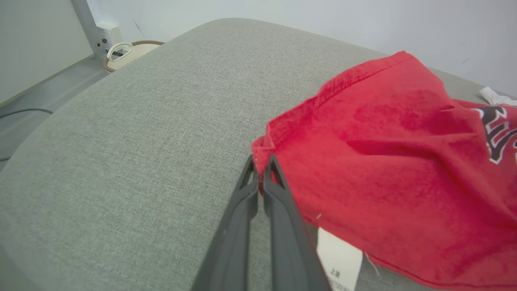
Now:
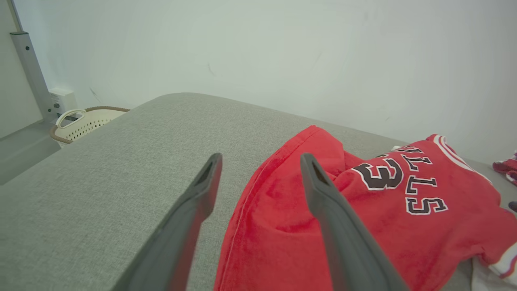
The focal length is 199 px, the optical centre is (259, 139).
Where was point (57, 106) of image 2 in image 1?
[105, 41]
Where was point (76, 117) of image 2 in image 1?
[122, 53]
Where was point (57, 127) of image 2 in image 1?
[108, 59]
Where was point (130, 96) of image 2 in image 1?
[173, 29]
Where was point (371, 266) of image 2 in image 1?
on the gripper
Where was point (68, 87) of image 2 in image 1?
[112, 21]
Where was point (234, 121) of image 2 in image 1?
[297, 44]
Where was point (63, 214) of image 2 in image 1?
[140, 117]
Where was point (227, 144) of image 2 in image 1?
[294, 65]
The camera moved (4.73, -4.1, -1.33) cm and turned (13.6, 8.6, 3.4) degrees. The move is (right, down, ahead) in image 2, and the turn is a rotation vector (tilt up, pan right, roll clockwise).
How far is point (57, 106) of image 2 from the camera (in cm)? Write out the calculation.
Same point in image 1: (105, 41)
Lens distortion: too large to triangulate
Depth: about 67.6 cm
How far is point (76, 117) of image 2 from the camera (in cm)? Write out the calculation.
Same point in image 1: (122, 53)
Lens distortion: too large to triangulate
Depth: about 65.9 cm
